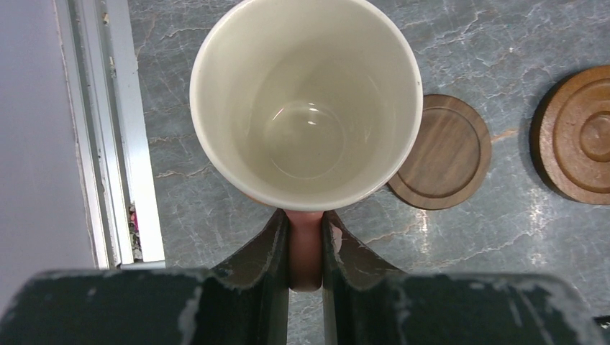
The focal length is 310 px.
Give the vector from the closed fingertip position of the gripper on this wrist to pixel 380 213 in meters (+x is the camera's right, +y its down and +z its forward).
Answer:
(0.059, 0.014, 0.100)

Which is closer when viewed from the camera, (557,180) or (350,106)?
(350,106)

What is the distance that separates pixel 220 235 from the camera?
24.5cm

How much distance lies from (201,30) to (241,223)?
0.494 ft

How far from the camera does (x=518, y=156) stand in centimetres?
25.0

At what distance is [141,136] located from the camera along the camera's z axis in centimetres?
23.7

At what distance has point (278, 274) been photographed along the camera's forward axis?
0.073 metres

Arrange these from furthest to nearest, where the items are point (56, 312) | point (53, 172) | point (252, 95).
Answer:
1. point (53, 172)
2. point (252, 95)
3. point (56, 312)

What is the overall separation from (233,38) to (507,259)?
0.881 feet

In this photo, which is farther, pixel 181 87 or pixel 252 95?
pixel 181 87

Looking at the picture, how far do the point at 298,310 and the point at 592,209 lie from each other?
29.9 cm

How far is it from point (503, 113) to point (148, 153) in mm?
281

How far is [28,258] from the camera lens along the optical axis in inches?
9.08

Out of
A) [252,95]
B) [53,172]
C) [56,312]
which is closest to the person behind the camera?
[56,312]

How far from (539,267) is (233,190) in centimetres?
26.1

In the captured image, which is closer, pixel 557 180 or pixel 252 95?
pixel 252 95

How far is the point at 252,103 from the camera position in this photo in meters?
0.150

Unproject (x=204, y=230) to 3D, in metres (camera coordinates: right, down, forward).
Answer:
(-0.083, 0.045, 0.244)

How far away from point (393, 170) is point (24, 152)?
26.6 cm

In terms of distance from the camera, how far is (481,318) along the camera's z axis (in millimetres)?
31

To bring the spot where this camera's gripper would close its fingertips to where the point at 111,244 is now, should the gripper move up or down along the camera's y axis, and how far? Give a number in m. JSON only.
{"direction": "down", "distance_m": 0.040}

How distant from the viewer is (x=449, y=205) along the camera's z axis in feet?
0.801

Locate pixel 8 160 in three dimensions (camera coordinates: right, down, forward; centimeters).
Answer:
(-22.1, -0.9, 22.6)

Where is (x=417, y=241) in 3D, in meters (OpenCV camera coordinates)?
(0.088, 0.055, 0.252)

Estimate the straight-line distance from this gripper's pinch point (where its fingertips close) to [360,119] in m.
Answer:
0.053

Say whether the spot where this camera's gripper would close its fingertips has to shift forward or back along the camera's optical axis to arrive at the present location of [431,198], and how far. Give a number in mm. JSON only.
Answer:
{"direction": "forward", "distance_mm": 94}

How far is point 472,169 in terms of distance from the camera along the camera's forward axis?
24.4cm
